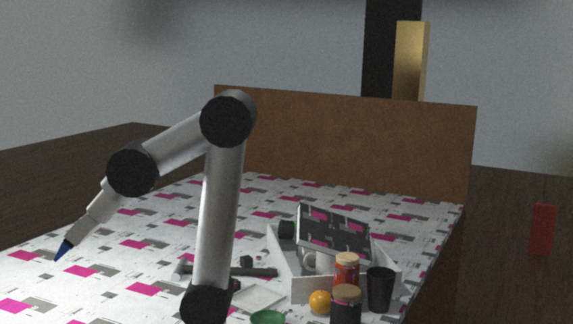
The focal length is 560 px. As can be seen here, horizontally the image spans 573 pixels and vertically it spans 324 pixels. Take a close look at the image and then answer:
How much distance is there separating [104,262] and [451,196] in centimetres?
139.3

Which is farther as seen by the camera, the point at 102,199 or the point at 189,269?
the point at 189,269

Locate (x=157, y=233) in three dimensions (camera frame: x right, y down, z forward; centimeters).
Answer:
(-44.1, 24.3, 191.0)

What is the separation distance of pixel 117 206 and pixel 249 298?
1.749ft

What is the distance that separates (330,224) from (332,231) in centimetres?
2.9

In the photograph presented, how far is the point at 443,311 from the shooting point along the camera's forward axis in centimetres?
243.7

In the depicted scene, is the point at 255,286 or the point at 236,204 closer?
the point at 236,204

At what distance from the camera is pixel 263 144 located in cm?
265.4

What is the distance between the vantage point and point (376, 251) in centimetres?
166.2

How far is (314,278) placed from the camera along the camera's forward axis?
1.446 metres

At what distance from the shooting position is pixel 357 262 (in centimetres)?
139.5

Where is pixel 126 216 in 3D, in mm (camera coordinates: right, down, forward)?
(-588, 200, 2064)

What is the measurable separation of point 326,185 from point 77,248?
1.143 meters

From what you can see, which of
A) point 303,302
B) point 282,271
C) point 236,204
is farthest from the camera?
point 282,271

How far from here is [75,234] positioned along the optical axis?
1.040m

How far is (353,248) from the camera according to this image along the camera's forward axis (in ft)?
5.148

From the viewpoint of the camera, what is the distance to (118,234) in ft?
6.198

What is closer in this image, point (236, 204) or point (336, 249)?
point (236, 204)

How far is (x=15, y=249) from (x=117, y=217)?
1.271 ft

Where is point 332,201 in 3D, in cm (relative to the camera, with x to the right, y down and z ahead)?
(18.7, 16.2, 230.0)

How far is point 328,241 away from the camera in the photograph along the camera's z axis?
5.091 ft

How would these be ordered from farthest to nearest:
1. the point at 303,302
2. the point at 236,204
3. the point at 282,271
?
the point at 282,271
the point at 303,302
the point at 236,204

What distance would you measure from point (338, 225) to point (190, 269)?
43.9 centimetres
